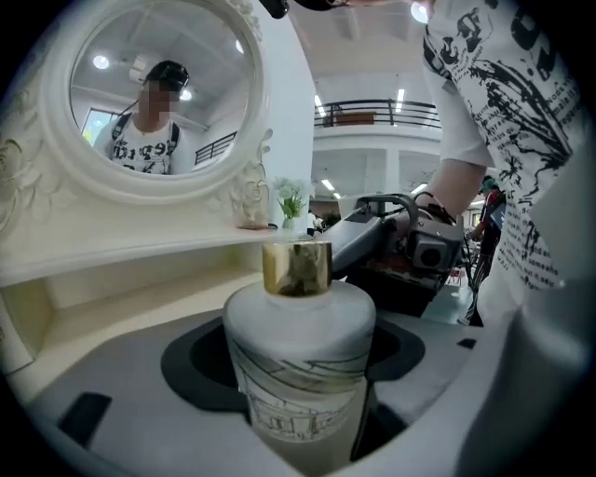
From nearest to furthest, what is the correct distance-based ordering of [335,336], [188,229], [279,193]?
1. [335,336]
2. [188,229]
3. [279,193]

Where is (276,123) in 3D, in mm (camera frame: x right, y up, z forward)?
(-78, 409, 416)

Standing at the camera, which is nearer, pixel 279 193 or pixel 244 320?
pixel 244 320

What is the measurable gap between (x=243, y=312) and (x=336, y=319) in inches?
2.14

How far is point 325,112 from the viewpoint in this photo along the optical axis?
7.982 feet

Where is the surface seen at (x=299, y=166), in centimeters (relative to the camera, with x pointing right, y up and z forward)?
(0.7, 38.5, 70.3)

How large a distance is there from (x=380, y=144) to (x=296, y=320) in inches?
118.42

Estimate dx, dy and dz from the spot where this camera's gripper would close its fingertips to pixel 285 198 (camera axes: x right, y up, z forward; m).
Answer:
(-0.050, 0.184, 0.344)

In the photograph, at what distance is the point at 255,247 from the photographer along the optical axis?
0.310 meters

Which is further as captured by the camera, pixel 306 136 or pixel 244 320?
pixel 306 136

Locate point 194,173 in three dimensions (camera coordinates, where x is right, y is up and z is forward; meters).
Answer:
(-0.194, 0.121, 0.214)

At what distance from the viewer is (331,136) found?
2.296 metres

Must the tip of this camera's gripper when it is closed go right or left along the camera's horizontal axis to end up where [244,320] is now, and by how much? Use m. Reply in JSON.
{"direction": "left", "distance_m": 0.039}

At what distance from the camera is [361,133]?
81.60 inches

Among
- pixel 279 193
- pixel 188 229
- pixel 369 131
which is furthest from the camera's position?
pixel 369 131

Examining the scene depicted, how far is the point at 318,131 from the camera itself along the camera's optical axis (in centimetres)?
234.2

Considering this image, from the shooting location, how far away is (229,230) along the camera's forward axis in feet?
0.993

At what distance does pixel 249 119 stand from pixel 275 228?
0.336 metres

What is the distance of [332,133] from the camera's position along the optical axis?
2.248 meters

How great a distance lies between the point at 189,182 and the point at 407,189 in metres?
5.135

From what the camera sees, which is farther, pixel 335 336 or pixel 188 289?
pixel 188 289

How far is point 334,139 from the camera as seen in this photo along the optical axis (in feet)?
7.550

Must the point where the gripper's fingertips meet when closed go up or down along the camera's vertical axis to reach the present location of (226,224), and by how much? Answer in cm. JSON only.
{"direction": "up", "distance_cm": 8.7}

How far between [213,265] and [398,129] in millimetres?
3247

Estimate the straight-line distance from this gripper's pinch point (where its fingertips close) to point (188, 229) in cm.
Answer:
25.5

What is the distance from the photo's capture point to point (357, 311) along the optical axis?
0.247 ft

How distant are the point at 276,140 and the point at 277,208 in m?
0.247
